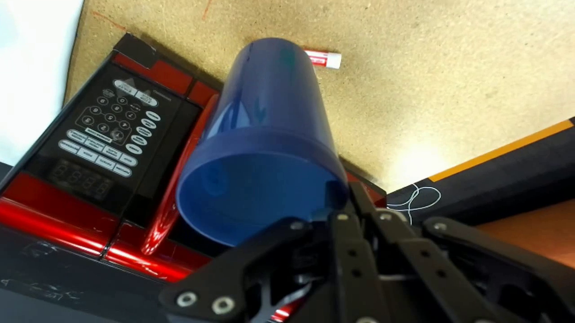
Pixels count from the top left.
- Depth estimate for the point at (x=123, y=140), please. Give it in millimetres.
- 363 millimetres
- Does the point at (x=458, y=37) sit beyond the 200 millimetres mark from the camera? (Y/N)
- Y
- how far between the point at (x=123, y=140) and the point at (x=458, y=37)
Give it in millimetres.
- 402 millimetres
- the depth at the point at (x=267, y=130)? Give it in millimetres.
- 147 millimetres
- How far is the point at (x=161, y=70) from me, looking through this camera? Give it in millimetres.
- 432 millimetres
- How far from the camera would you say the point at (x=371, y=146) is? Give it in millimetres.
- 556 millimetres
